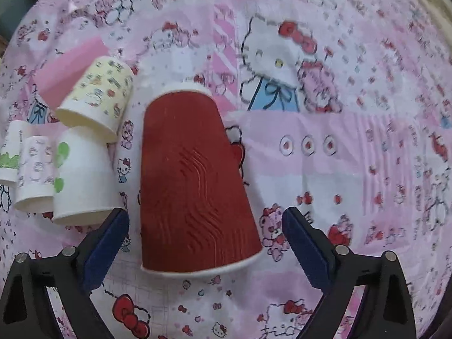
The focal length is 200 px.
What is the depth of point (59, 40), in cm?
24.1
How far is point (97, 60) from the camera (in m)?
0.161
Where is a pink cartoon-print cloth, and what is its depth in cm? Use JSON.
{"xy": [357, 165], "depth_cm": 14.8}
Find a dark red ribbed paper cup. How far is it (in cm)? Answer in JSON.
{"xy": [193, 185], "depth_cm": 10.8}
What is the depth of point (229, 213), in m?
0.104
